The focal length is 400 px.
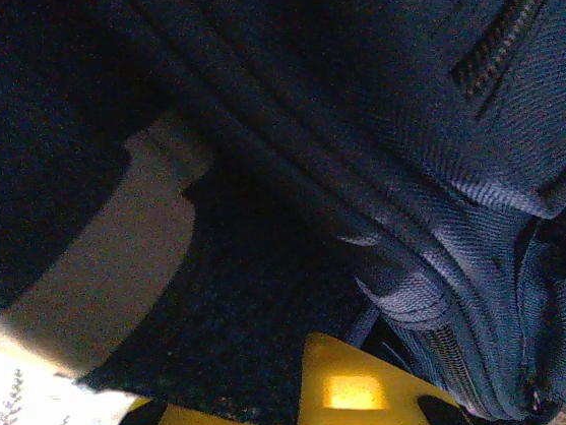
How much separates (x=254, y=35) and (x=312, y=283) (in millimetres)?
56

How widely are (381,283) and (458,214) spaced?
2.4cm

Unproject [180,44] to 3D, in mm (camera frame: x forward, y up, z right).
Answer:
(70, 30, -18)

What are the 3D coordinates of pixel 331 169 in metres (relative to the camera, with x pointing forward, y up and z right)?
(0.081, 0.009, 0.010)

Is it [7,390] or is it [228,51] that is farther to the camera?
[7,390]

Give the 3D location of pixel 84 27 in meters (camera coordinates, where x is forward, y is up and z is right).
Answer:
(0.071, 0.033, -0.036)

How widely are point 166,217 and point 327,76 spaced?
4.2cm

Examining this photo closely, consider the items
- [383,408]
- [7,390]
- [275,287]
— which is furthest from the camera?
[7,390]

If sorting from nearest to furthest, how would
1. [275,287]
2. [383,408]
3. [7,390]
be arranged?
1. [383,408]
2. [275,287]
3. [7,390]

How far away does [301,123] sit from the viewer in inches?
3.06

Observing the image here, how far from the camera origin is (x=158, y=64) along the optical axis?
2.83 inches

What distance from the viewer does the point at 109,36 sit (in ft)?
0.233

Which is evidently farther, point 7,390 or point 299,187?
point 7,390

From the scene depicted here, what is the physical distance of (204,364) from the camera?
0.073m

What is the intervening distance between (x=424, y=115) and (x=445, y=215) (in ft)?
0.076

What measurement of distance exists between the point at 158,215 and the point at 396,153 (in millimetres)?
51

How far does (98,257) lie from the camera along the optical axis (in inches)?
2.60

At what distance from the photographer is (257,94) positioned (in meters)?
0.075

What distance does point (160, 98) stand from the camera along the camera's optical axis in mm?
77

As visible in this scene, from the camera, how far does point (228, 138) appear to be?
78mm

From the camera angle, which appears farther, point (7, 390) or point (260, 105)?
point (7, 390)

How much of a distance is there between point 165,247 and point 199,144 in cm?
2.2

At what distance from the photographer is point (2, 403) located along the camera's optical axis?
131 mm
